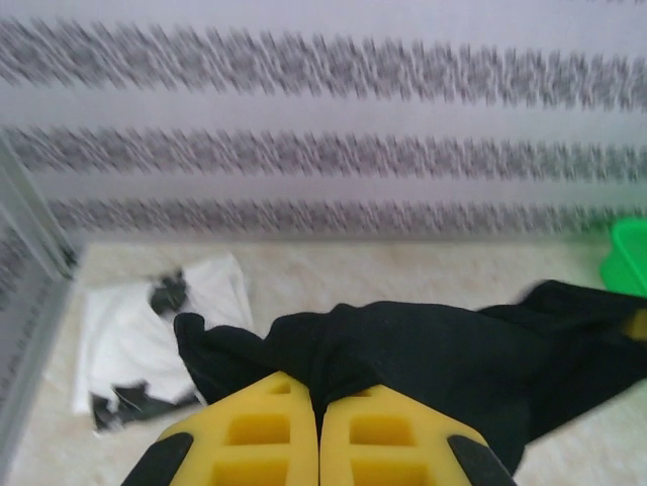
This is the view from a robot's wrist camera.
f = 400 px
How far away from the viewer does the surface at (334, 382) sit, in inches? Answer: 3.2 inches
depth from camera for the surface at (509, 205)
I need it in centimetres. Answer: 70.5 centimetres
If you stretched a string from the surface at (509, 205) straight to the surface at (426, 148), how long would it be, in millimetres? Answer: 224 millimetres
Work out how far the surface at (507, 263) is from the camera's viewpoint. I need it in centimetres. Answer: 76.0 centimetres
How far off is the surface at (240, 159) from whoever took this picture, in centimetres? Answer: 58.1 centimetres
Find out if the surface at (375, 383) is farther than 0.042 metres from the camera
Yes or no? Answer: Yes
